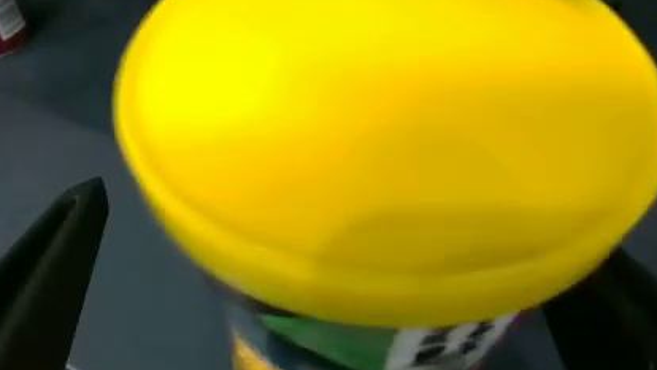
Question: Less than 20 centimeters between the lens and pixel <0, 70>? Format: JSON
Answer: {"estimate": false}

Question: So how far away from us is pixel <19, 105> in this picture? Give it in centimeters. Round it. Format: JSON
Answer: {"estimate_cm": 34}

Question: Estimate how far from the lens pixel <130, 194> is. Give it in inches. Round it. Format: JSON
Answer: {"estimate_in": 12}

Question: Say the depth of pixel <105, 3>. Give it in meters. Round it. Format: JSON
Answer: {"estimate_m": 0.43}

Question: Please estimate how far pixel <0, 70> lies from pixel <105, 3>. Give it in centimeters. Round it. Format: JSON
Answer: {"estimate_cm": 11}

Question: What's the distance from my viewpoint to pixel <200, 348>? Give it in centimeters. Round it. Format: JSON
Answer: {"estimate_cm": 24}

